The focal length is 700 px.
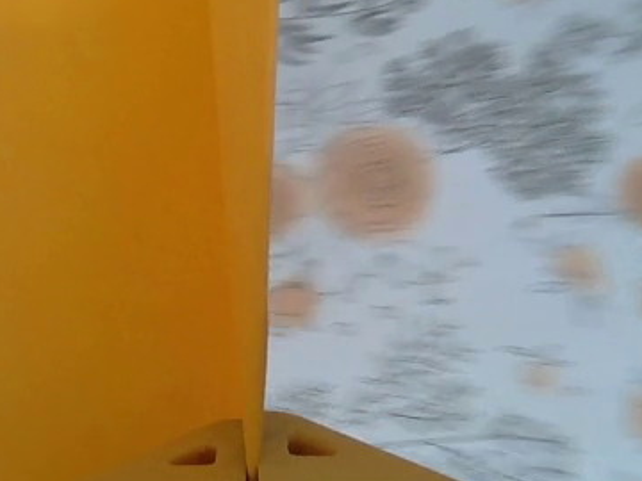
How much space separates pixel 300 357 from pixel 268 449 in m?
0.168

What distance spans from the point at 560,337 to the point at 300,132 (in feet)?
0.386

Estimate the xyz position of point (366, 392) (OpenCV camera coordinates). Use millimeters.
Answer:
(15, 52, 250)

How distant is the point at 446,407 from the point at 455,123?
0.101m

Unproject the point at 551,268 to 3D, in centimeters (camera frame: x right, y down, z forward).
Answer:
(8.2, 0.9, 26.4)

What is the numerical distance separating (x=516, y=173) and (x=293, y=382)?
4.35 inches

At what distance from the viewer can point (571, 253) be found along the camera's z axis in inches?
10.45

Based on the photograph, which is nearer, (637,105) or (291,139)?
(291,139)

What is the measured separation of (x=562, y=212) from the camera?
266 millimetres

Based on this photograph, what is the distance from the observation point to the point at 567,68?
10.69 inches

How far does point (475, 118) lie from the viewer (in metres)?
0.264

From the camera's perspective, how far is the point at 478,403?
0.840 ft

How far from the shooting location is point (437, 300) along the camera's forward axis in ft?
0.842

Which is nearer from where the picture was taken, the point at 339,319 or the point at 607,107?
the point at 339,319

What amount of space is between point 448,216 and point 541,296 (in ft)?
0.142

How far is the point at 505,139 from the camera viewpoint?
265 mm

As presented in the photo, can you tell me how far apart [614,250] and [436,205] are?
67 millimetres

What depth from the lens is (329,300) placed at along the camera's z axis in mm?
251

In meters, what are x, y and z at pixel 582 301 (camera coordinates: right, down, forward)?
(0.092, 0.021, 0.265)

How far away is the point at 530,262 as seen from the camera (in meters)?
0.263
